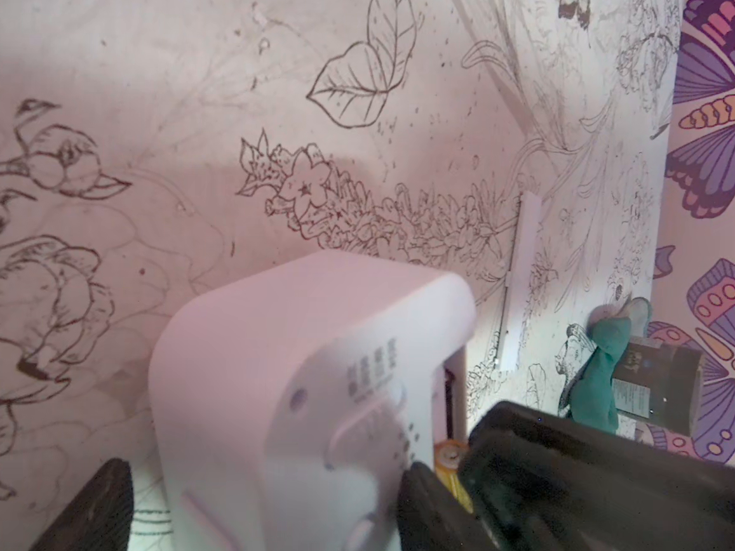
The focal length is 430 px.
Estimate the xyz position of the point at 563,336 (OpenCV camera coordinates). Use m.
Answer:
(0.138, 0.041, 0.363)

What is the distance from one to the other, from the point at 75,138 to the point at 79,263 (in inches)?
0.98

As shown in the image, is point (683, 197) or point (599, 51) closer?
point (599, 51)

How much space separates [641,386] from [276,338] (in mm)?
434

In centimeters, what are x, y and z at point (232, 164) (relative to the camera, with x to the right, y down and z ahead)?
(-3.6, -2.8, 10.8)

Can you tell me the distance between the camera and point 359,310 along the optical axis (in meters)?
0.087

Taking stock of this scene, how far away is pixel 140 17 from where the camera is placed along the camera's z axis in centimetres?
8.3

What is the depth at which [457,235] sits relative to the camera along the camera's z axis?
0.214 meters

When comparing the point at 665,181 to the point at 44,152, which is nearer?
the point at 44,152

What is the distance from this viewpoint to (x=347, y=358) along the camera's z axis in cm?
8.0

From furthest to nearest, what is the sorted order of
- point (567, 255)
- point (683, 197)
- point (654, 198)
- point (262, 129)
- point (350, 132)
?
1. point (683, 197)
2. point (654, 198)
3. point (567, 255)
4. point (350, 132)
5. point (262, 129)

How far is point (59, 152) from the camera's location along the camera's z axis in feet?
0.242

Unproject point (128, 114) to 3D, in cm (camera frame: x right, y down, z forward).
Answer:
(-5.3, -3.4, 8.4)

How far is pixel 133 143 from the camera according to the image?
0.086 metres

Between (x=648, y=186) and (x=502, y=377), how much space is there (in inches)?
14.46

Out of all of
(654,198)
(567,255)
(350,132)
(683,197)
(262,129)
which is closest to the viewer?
(262,129)

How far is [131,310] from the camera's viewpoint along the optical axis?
9.1 centimetres

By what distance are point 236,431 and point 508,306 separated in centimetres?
22.0

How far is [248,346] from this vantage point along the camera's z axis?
0.255ft

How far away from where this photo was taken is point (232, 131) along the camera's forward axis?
107 millimetres

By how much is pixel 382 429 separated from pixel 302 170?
0.074 m

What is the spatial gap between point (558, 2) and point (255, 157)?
24.5 centimetres

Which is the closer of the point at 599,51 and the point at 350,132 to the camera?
the point at 350,132
